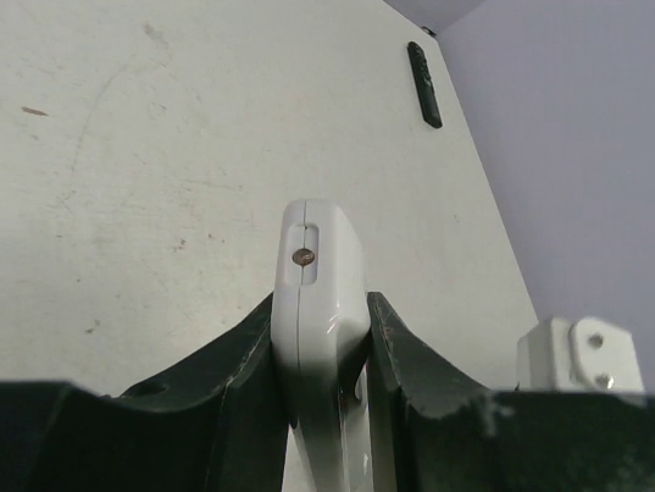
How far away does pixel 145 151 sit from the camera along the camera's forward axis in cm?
32.9

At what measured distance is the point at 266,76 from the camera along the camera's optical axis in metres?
0.461

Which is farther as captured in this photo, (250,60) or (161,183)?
(250,60)

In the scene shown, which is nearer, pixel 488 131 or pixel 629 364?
pixel 629 364

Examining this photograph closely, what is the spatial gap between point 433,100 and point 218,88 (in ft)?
1.385

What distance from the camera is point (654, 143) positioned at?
2.252 ft

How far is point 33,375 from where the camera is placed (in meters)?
0.235

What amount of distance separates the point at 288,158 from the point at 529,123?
0.548 metres

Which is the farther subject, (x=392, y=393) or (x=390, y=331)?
(x=390, y=331)

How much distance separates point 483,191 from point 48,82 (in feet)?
2.153

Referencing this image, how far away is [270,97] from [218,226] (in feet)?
0.538

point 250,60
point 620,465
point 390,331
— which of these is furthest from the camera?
point 250,60

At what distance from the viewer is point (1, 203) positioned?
253 mm

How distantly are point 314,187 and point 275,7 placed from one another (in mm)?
215

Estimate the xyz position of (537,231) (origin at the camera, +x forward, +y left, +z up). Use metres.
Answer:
(0.792, -0.354, 0.025)

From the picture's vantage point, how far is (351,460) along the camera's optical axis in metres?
0.150

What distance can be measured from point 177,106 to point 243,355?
0.315m

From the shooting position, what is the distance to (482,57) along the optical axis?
0.875 meters

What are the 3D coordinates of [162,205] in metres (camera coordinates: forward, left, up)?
(0.324, 0.110, 0.027)

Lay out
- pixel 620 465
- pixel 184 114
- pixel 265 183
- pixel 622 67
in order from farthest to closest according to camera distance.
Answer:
1. pixel 622 67
2. pixel 265 183
3. pixel 184 114
4. pixel 620 465

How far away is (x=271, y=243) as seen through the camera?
386 mm

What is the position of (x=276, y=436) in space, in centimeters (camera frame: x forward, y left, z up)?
(11.1, 1.2, -4.4)

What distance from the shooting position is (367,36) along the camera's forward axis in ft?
2.206
